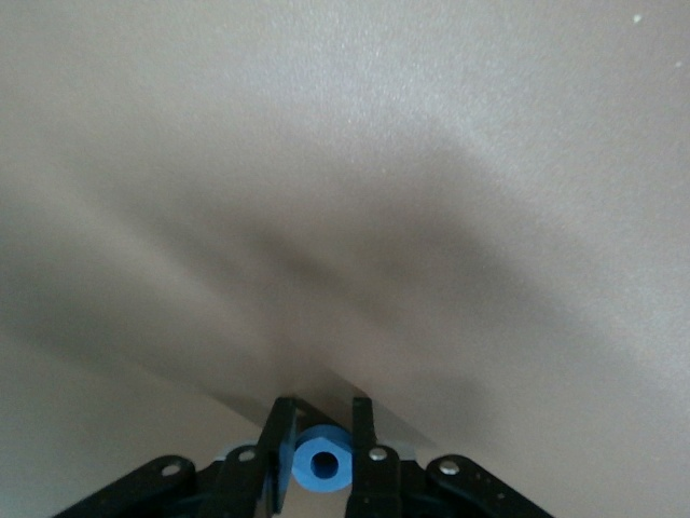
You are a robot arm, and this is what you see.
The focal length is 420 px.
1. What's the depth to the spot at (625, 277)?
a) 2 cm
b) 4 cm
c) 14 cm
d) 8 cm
c
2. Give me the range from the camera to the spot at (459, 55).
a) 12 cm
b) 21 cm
a
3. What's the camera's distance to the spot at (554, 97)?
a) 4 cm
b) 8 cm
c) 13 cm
c
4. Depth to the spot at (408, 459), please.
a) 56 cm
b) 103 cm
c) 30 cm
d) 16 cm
d
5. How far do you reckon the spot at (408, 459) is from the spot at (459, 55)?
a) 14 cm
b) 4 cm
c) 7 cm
a
